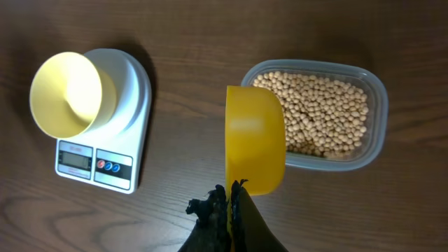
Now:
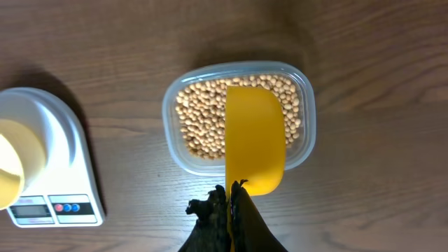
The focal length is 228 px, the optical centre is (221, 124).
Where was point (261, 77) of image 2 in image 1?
[335, 81]
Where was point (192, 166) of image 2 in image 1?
hidden
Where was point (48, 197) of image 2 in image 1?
[96, 150]
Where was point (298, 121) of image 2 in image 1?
[364, 129]
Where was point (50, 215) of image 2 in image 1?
[89, 169]
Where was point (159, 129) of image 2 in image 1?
[219, 115]
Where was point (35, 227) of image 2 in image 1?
[68, 180]
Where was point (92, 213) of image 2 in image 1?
[129, 178]
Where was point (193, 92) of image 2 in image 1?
[270, 80]
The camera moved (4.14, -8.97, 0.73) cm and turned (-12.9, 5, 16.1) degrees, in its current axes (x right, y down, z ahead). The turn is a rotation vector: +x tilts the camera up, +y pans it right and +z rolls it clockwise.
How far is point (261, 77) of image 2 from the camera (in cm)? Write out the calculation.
In image 1: (335, 81)
Lens distortion: small
Corrected for the turn = (335, 81) rotated by (12.9, -5, -16.1) degrees = (296, -2)
Parallax in y = -2 − 77 = -79 px
Pixels from centre = -2 − 124 = -126 px
Depth = (focal length × move down − pixels from centre × move ahead) ÷ parallax = (228 × (-8.97) − (-126) × 0.73) ÷ (-79) = (-2045.16 − (-91.98)) ÷ (-79) = -1953.18 ÷ (-79) = 24.7 cm
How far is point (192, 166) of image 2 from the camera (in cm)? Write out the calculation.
In image 1: hidden, so can't triangulate
Depth by eye ≈ 26.0 cm
